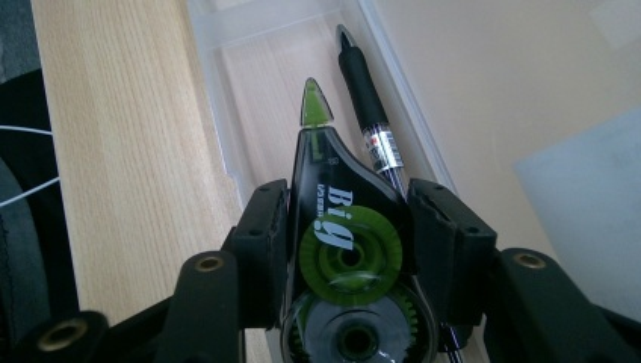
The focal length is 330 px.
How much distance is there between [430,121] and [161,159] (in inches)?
4.71

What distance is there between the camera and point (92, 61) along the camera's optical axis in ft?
0.535

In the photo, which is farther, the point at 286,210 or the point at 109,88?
the point at 109,88

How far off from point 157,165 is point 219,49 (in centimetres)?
6.4

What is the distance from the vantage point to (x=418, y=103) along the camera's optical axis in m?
0.145

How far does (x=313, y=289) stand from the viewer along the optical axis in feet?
0.277

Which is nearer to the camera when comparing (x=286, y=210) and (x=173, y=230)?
(x=286, y=210)

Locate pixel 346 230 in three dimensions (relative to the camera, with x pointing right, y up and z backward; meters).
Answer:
(0.007, -0.013, -0.086)

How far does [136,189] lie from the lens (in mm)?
143

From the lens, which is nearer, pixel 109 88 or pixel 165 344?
pixel 165 344

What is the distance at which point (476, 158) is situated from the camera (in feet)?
0.449

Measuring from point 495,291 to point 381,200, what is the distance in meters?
0.035

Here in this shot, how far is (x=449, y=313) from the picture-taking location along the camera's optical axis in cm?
7.2

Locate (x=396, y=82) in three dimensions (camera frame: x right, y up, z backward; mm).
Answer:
(35, 45, -149)

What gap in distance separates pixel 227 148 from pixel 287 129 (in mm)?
28

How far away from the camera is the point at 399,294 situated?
3.32 inches

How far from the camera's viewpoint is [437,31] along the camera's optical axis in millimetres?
155

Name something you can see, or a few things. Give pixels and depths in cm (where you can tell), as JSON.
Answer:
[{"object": "clear plastic tray", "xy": [219, 83]}, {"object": "black pen", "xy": [371, 114], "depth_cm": 13.5}]
